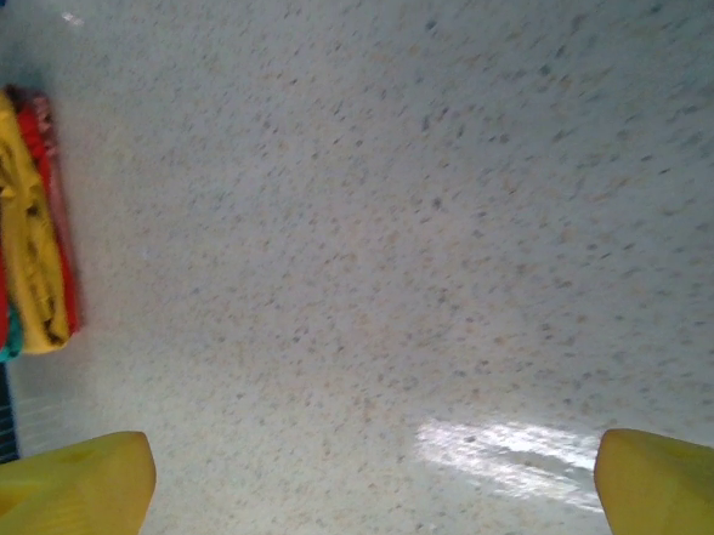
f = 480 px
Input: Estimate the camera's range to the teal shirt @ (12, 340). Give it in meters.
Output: 0.415 m, roughly.
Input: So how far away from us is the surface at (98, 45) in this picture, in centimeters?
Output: Approximately 36.7 cm.
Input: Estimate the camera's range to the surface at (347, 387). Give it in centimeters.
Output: 22.9 cm from the camera.
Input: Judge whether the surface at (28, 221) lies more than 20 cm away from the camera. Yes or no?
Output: Yes
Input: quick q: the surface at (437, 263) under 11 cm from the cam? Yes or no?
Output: No
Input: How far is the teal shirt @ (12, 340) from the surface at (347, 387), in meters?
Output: It's about 0.350 m.
